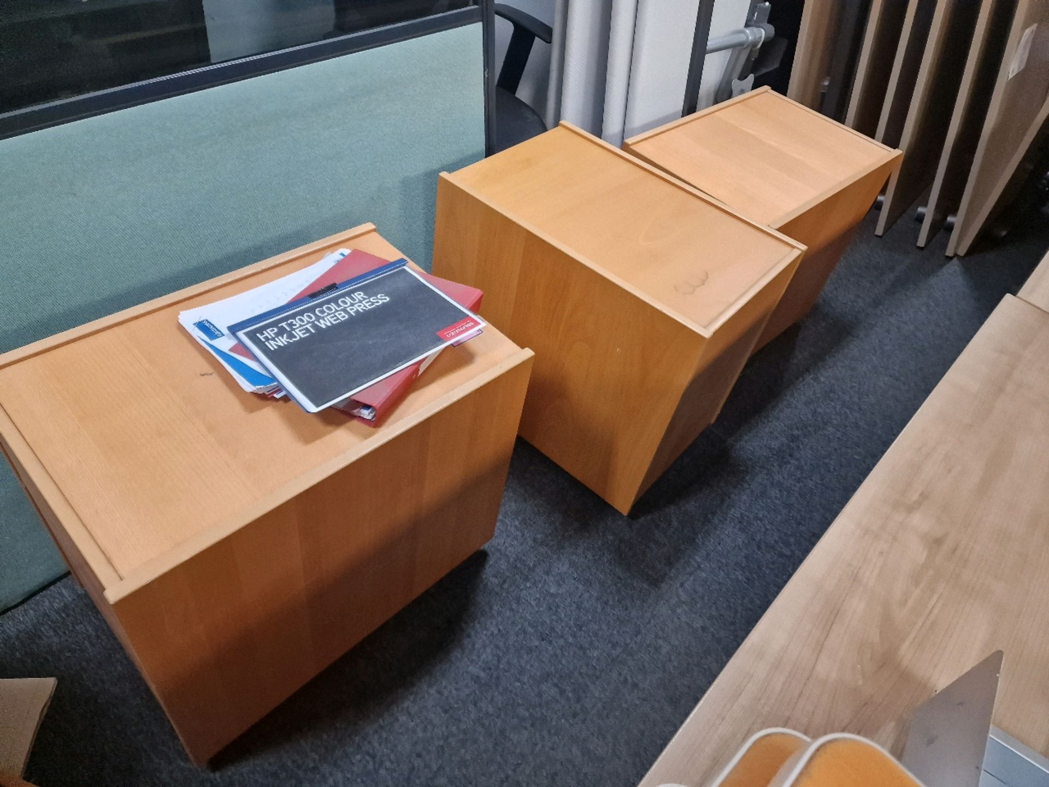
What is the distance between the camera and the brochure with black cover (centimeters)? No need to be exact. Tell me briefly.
Roughly 113 centimetres from the viewpoint.
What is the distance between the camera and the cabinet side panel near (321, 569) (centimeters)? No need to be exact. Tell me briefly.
Roughly 114 centimetres from the viewpoint.
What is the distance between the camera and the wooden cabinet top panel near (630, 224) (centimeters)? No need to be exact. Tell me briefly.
Roughly 148 centimetres from the viewpoint.
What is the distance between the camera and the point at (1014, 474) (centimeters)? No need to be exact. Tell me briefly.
Roughly 107 centimetres from the viewpoint.
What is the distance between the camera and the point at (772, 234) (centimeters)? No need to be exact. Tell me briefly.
Roughly 149 centimetres from the viewpoint.
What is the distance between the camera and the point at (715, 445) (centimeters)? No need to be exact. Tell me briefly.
Roughly 178 centimetres from the viewpoint.
